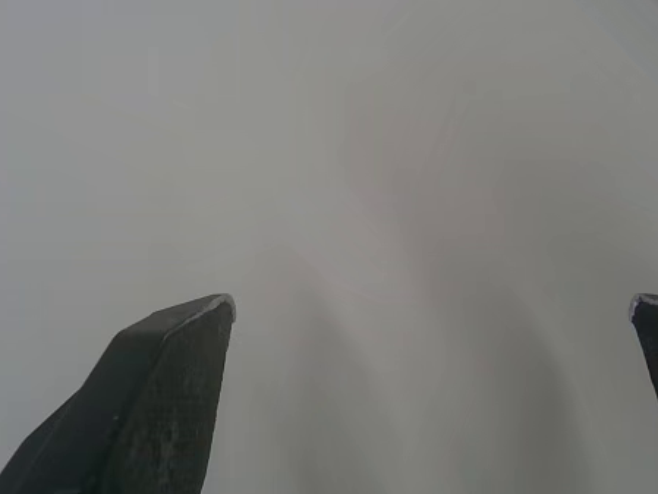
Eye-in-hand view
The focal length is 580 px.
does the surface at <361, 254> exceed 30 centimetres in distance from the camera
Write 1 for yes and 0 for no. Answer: 0
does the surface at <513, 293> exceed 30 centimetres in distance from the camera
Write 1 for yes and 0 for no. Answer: 0
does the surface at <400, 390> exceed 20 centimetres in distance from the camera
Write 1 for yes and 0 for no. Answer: 0
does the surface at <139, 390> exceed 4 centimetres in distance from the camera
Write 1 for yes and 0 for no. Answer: 1
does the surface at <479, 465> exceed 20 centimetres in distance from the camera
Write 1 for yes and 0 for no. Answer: 0
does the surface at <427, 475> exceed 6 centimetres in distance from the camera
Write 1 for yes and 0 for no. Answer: 1
